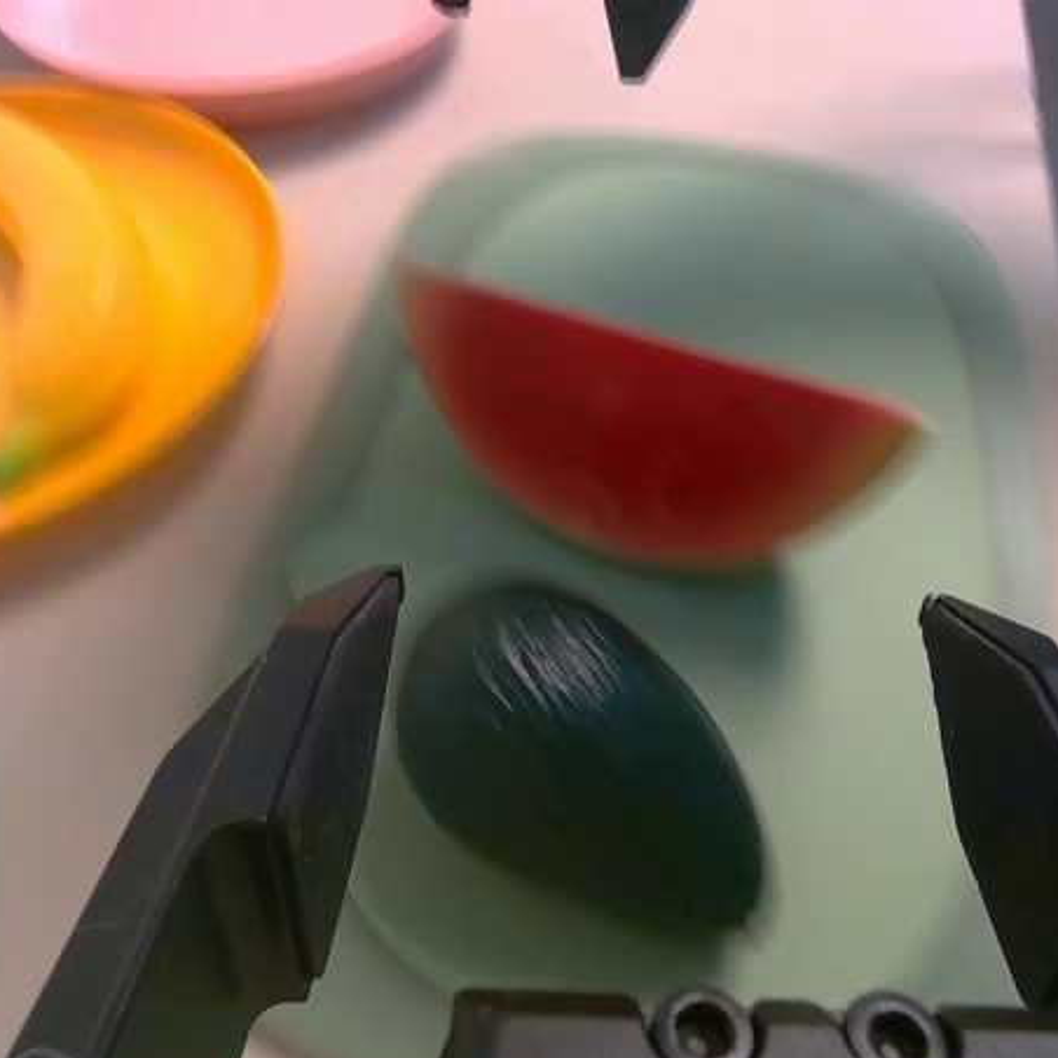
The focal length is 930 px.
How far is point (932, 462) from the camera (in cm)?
26.3
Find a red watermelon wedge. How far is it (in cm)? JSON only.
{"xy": [665, 455], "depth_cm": 20.4}
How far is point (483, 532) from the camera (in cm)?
24.9
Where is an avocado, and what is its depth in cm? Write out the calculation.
Position in the image: (555, 747)
Endpoints: (407, 665), (761, 842)
Apparent size = sqrt((761 - 407)^2 + (842 - 665)^2) = 396 px
True size ≈ 7.4 cm
Distance from the camera = focal length * true size / apparent size = 930 * 7.4 / 396 = 17.4 cm
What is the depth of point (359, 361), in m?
0.28
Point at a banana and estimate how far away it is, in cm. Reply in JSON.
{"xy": [83, 310], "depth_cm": 25.4}
